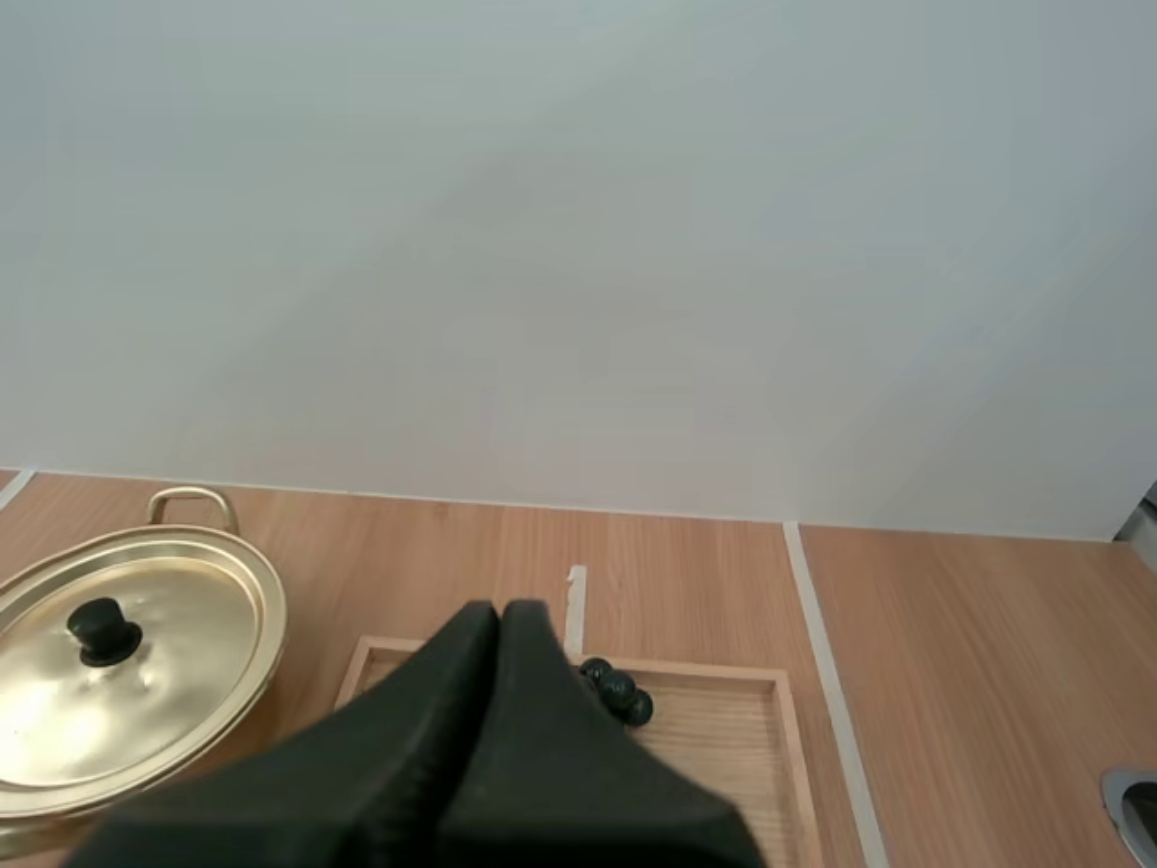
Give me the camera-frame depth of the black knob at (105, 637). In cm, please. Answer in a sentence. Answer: The scene depth at the black knob at (105, 637) is 34.1 centimeters.
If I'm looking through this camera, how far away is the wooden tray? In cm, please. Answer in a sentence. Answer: In camera coordinates, the wooden tray has a depth of 40.6 centimeters.
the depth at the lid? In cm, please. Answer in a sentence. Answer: In camera coordinates, the lid has a depth of 35.9 centimeters.
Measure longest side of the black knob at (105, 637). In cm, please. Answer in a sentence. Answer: At full length, the black knob at (105, 637) measures close to 3.3 centimeters.
